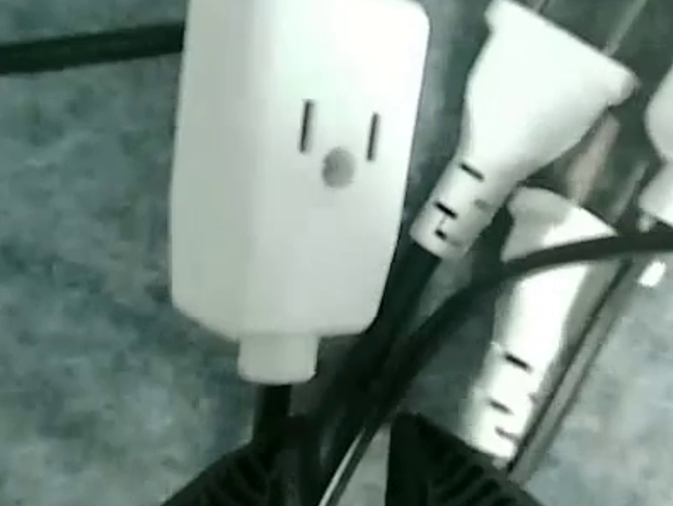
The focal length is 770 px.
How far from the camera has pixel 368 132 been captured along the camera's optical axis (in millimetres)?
107

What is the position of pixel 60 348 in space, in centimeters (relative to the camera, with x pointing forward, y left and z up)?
(13.2, 4.6, -1.6)

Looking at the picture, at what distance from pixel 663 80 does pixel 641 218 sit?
0.072ft

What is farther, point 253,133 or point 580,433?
point 580,433

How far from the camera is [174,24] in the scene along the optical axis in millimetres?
125

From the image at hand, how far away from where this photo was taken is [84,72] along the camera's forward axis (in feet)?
0.417

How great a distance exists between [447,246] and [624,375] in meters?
0.036

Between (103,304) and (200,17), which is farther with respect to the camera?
(103,304)

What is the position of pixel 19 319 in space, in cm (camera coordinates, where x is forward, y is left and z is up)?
(13.2, 5.3, -1.1)

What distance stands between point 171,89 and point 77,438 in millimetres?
61

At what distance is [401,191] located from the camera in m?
0.113

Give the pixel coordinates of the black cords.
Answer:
(372, 339)

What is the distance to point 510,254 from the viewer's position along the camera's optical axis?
0.119m

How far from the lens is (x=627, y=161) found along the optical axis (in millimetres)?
119

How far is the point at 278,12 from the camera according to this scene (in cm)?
9.7

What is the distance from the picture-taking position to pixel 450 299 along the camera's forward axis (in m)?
0.124

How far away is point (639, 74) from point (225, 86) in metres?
0.063

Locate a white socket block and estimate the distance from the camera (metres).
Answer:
(302, 155), 0.102 metres
